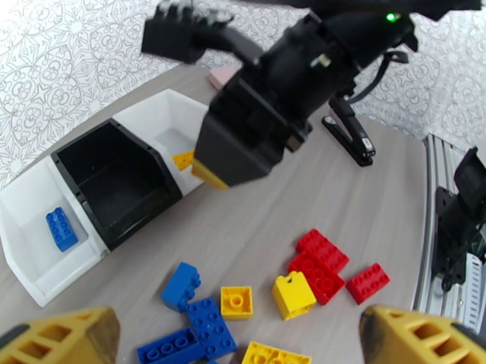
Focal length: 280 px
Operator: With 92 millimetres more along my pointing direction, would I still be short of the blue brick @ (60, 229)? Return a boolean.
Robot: true
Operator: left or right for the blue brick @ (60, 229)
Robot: Left.
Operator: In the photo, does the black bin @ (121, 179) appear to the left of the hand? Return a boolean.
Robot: true
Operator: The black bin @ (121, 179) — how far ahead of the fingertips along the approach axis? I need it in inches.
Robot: Approx. 12.6 inches.
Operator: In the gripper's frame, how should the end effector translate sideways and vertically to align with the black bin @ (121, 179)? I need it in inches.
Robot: Left by 7.0 inches, down by 3.4 inches.
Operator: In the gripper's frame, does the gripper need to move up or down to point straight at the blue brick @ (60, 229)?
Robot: Down.
